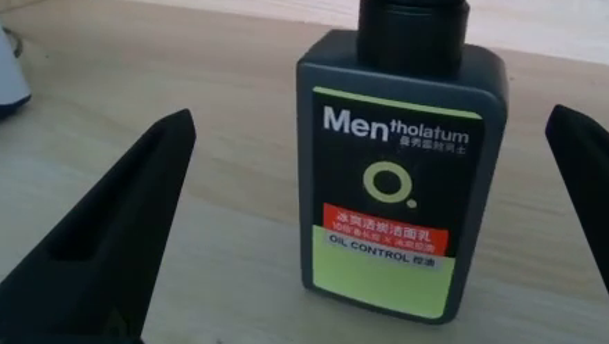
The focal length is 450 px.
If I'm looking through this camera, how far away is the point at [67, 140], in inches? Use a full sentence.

The point at [67, 140] lies at roughly 11.2in from the camera.

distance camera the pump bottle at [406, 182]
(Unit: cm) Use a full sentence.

From where the picture was taken, the pump bottle at [406, 182] is about 14.2cm away.

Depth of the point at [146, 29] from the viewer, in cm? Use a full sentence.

Looking through the camera, the point at [146, 29] is about 45.2cm away.

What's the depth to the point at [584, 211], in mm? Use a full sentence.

From the lens, the point at [584, 211] is about 101mm away.

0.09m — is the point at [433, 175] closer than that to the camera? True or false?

false

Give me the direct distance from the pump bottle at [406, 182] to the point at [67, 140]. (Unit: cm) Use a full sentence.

The distance of the pump bottle at [406, 182] from the point at [67, 140] is about 22.7cm.

